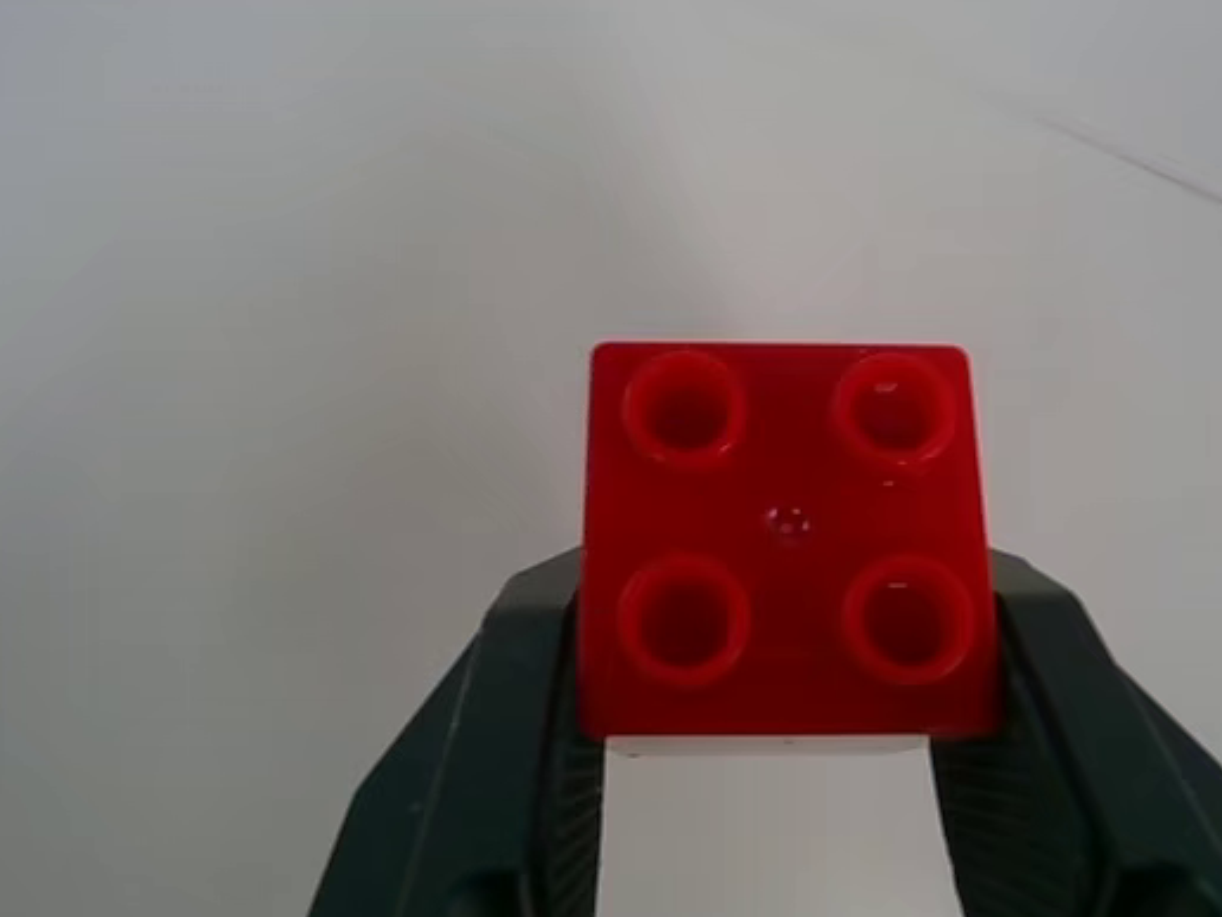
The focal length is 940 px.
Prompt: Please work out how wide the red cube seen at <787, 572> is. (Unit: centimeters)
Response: 3.1 centimeters

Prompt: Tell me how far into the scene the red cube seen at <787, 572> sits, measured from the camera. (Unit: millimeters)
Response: 72 millimeters

